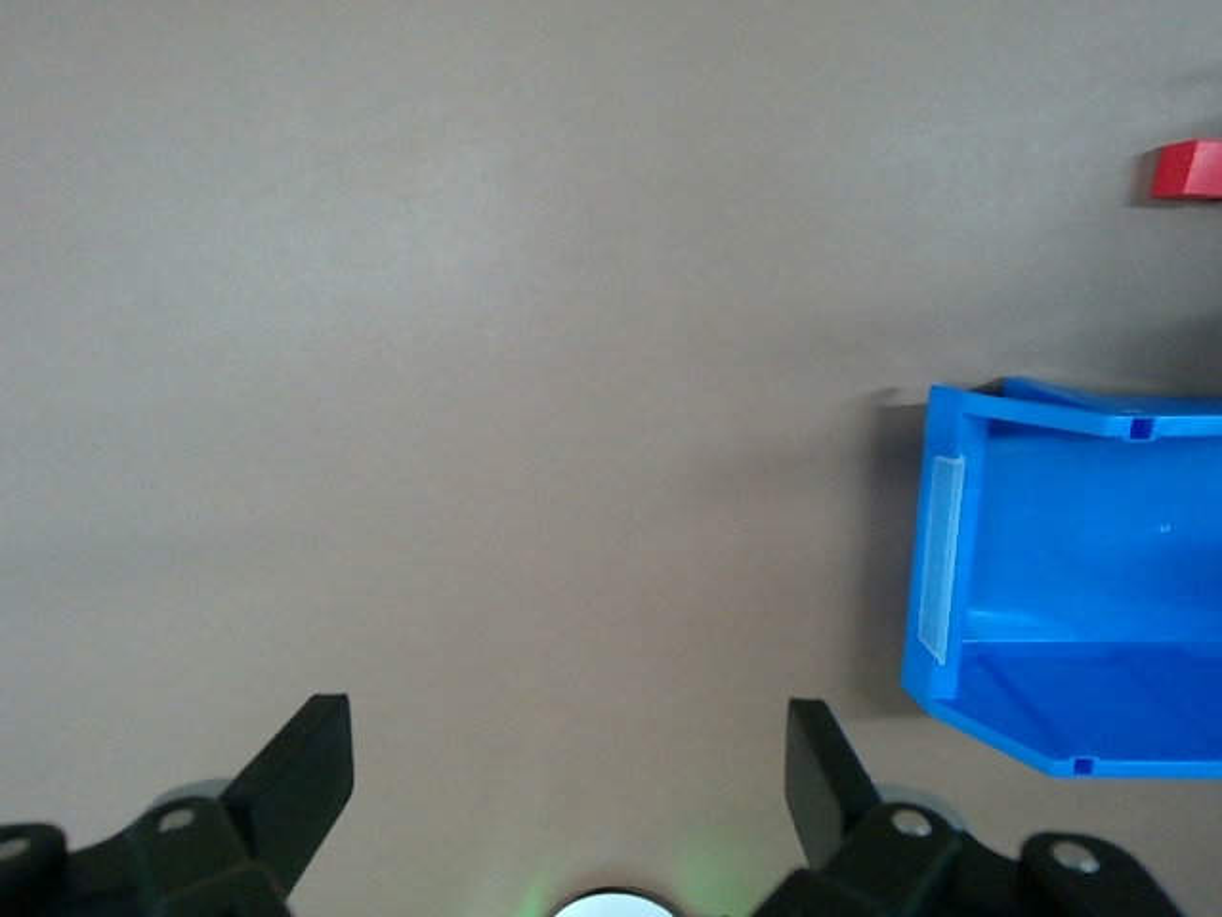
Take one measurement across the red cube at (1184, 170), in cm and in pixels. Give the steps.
Real size ≈ 3.7 cm
Endpoints: (1184, 142), (1184, 199)
Size in pixels = 199 − 142 = 57 px
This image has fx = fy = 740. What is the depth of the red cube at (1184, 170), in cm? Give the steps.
Distance from the camera = focal length × real size ÷ size in pixels = 740 × 3.7 ÷ 57 = 48.0 cm
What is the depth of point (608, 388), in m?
0.551
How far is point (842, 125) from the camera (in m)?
0.501
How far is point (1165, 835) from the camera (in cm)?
62.4
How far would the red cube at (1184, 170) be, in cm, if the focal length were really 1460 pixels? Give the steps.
Distance from the camera = focal length × real size ÷ size in pixels = 1460 × 3.7 ÷ 57 = 94.8 cm
